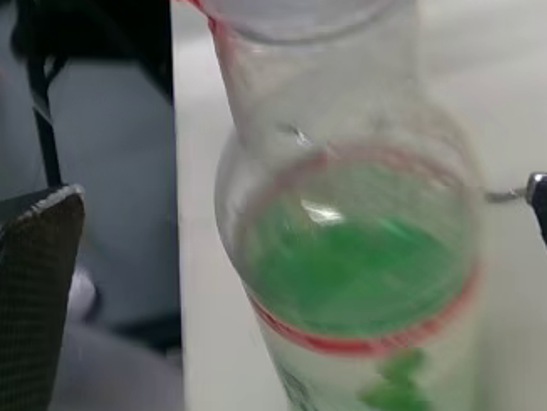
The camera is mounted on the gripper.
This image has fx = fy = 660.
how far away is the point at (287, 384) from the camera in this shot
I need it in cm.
18.9cm
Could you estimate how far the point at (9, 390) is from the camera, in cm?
7.2cm
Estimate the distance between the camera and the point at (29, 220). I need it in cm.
7.9cm
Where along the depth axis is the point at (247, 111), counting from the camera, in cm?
13.3cm
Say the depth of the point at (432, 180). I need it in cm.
14.6cm
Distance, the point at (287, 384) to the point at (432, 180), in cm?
7.7cm
